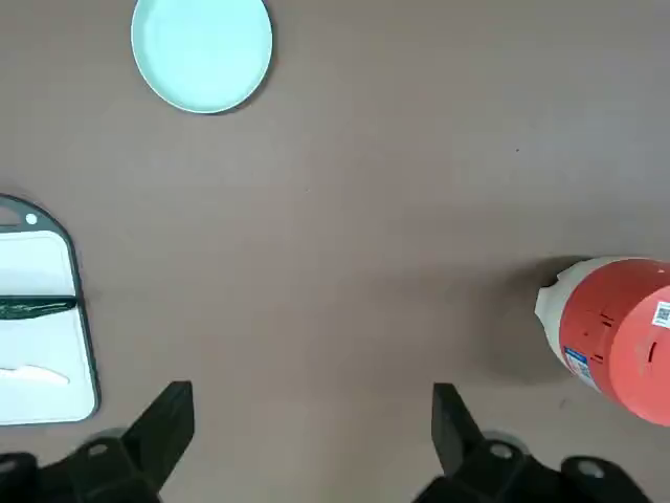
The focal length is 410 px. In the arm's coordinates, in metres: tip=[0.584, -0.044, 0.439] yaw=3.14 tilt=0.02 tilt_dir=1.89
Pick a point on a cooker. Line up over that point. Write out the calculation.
Cooker: at (617, 351)
Where the gripper would land: (334, 248)
Error right in the picture ~ 0.303 m
Error up in the picture ~ -0.090 m
Picture right, in the arm's axes = (cos(yaw), sin(yaw)) = (cos(3.14), sin(3.14)) = (-1.000, 0.002)
Picture up, in the arm's axes = (-sin(yaw), cos(yaw)) = (-0.002, -1.000)
Move = error right * picture right + error up * picture up = 0.303 * (-1.000, 0.002) + (-0.090) * (-0.002, -1.000) = (-0.303, 0.091) m
Goal = tip + move = (0.584, -0.044) + (-0.303, 0.091) = (0.281, 0.047) m
Distance to move = sqrt((-0.303)**2 + 0.091**2) = 0.316 m
Lined up already (within 0.02 m)? 0.316 >= 0.02, so no
